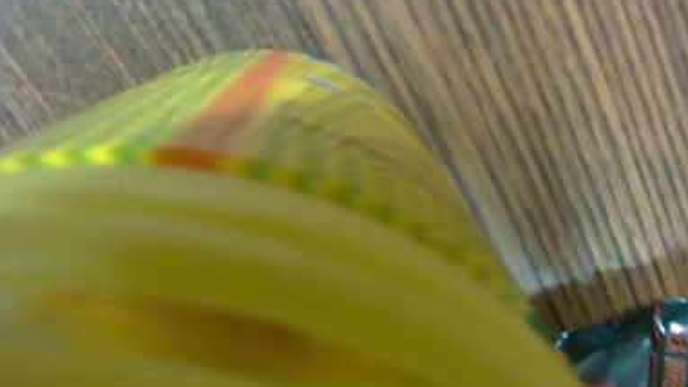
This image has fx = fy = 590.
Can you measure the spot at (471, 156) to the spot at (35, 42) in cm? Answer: 7.5
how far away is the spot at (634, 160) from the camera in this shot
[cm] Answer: 10.6
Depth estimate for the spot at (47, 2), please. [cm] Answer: 9.4
